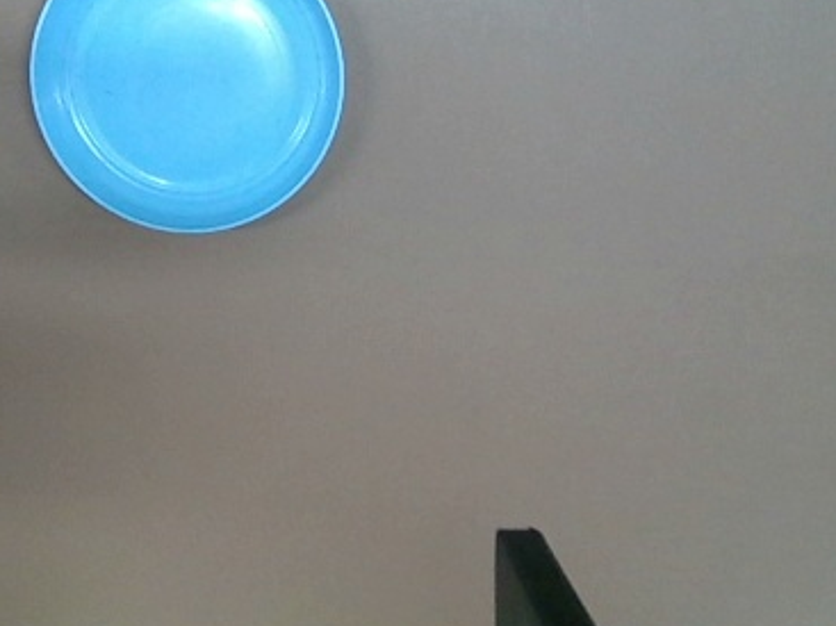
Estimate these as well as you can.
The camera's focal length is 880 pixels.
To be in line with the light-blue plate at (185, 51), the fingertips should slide 55 mm left.
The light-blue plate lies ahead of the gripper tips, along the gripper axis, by 418 mm.
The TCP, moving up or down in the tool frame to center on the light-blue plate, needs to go 123 mm up.
